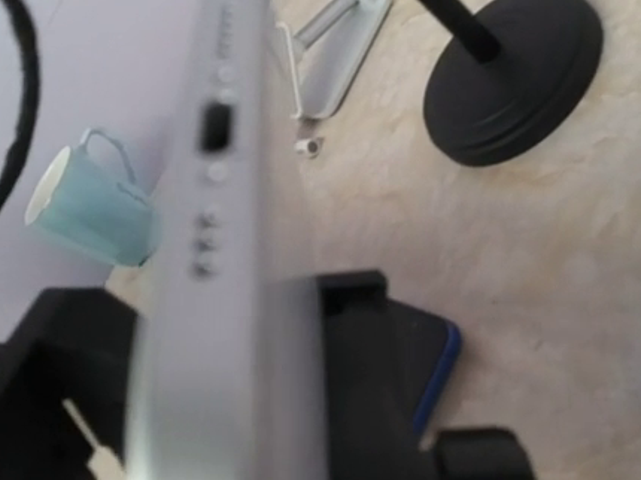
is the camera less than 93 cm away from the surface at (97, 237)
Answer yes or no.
Yes
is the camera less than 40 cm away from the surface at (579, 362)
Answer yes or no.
Yes
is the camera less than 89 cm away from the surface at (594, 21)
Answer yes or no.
Yes
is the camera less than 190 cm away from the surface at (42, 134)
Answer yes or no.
Yes
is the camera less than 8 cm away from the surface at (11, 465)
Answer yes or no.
No
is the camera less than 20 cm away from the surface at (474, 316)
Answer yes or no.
No
